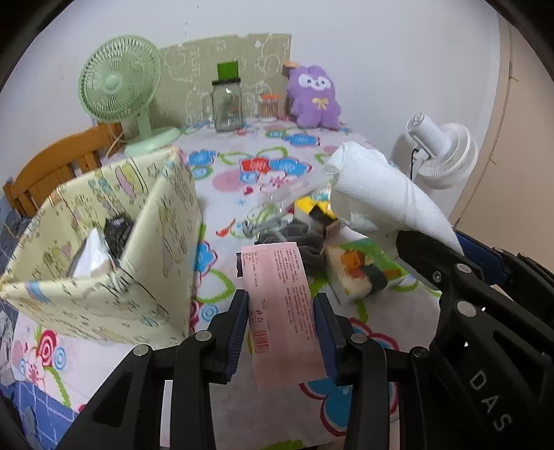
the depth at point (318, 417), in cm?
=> Point (318, 417) sits about 11.1 centimeters away.
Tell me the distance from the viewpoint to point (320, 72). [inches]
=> Its depth is about 18.2 inches.
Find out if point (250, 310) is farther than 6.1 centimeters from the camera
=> Yes.
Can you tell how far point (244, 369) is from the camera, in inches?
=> 5.4 inches, roughly.
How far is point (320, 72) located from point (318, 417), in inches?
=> Just about 28.1 inches.
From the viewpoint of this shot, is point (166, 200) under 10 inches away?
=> Yes.
